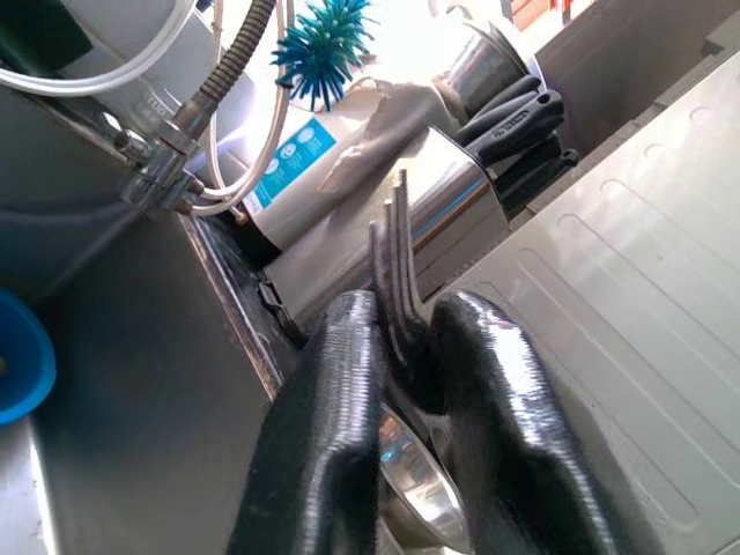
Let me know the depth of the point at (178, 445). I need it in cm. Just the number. 34.7
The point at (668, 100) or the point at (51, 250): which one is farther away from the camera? point at (668, 100)
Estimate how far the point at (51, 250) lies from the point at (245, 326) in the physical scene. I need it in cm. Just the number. 22.8
